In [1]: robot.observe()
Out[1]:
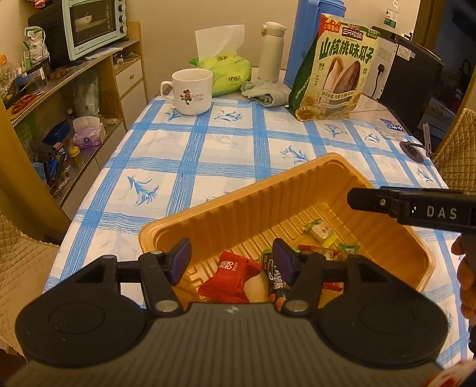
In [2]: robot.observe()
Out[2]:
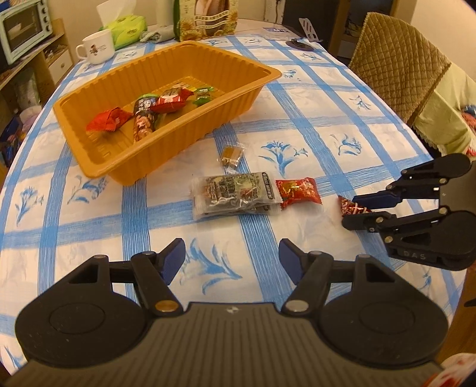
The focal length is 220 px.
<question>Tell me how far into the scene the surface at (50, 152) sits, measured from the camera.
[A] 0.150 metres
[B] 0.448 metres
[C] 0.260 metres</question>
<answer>C</answer>
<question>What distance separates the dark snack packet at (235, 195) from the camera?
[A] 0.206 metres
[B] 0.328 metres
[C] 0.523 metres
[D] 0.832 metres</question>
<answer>A</answer>
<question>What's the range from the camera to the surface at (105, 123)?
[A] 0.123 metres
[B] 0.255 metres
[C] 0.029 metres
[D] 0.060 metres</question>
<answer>B</answer>
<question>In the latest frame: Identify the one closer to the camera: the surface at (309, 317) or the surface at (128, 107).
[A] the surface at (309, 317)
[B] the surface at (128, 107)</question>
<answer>A</answer>
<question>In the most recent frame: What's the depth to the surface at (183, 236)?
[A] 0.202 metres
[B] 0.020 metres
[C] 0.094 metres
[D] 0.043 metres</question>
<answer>A</answer>
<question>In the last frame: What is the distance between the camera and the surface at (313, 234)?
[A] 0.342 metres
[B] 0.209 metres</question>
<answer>B</answer>
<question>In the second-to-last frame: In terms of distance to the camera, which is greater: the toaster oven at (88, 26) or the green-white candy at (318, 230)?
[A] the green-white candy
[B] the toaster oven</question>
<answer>B</answer>
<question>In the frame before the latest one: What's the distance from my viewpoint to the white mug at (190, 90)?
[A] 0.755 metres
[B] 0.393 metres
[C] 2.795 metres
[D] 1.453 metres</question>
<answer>B</answer>
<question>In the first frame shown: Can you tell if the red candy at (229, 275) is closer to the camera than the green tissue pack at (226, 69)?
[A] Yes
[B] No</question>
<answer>A</answer>
